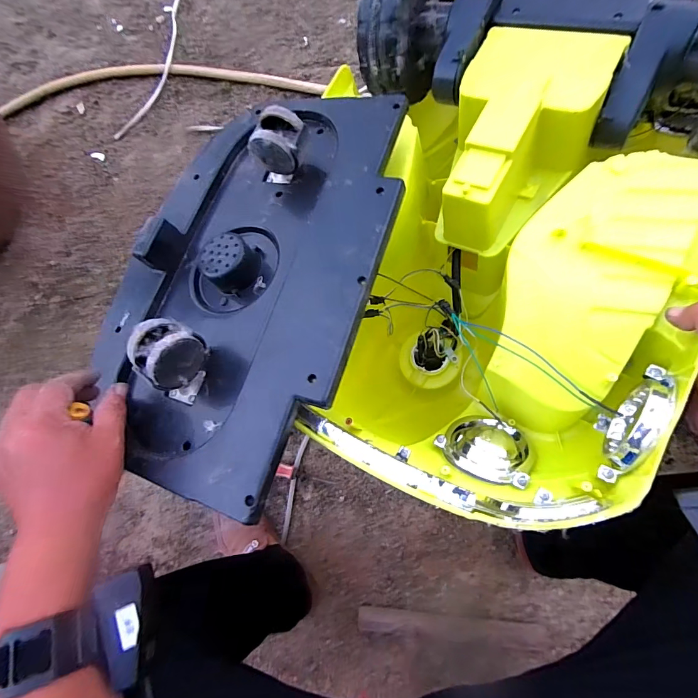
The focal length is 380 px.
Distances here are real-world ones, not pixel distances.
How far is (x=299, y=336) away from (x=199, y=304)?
0.136 m

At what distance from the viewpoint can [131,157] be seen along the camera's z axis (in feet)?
2.869

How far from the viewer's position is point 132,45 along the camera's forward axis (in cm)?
91.4

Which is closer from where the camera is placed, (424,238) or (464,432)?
(464,432)

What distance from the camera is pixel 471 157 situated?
391mm

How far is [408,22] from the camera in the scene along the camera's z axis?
460 millimetres

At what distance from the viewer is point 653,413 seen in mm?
279

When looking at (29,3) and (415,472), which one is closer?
(415,472)

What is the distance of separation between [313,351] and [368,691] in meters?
0.689

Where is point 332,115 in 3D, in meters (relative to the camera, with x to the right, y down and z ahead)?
(-0.018, -0.256, 0.421)

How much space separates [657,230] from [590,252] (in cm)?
5.5

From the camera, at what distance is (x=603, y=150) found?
0.434 metres

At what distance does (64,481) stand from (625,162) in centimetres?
54.0

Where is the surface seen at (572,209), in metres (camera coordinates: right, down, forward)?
(0.202, -0.125, 0.346)

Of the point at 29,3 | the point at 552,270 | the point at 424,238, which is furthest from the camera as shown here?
the point at 29,3

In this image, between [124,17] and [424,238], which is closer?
[424,238]

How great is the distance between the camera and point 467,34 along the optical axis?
42.3cm

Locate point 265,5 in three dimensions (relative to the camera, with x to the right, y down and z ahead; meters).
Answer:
(-0.198, -0.816, 0.914)

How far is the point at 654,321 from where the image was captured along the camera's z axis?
312 millimetres

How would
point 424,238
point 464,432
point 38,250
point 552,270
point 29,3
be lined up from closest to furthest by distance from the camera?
point 552,270
point 464,432
point 424,238
point 38,250
point 29,3

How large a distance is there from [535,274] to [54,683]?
469 mm

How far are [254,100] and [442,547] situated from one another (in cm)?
103.6

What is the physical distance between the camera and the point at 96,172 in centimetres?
86.5
